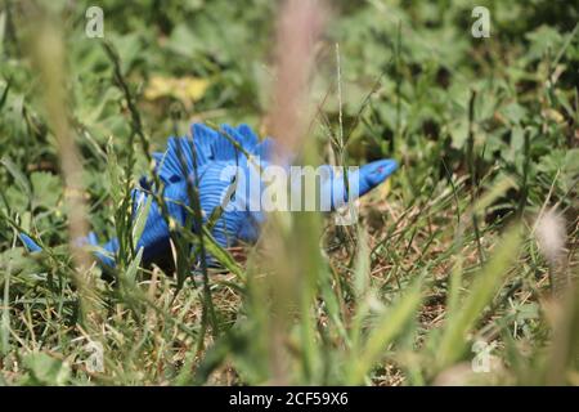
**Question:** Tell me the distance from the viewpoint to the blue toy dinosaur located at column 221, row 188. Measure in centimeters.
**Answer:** About 60.0 centimeters

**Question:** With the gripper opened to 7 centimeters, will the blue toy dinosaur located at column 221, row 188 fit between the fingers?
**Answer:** Yes

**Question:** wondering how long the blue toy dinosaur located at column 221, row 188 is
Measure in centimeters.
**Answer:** About 15.0 centimeters

